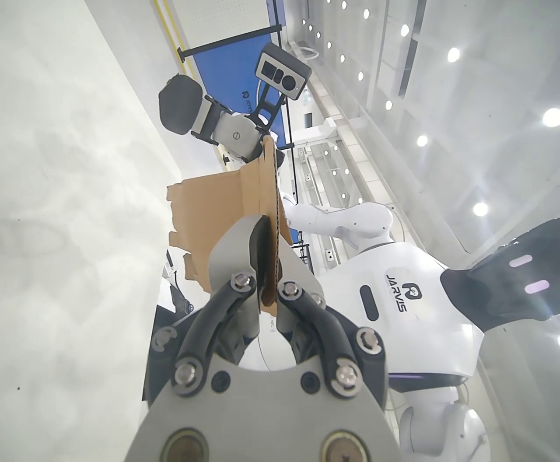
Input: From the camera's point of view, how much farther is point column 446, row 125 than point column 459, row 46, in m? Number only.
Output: 0.64
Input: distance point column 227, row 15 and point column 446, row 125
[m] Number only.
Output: 3.74
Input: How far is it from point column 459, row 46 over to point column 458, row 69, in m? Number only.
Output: 0.32
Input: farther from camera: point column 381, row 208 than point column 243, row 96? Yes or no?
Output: no
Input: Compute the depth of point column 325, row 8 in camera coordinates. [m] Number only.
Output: 5.23
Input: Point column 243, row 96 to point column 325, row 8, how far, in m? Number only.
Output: 5.38
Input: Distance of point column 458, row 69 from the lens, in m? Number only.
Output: 2.87
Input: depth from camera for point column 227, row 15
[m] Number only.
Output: 2.01
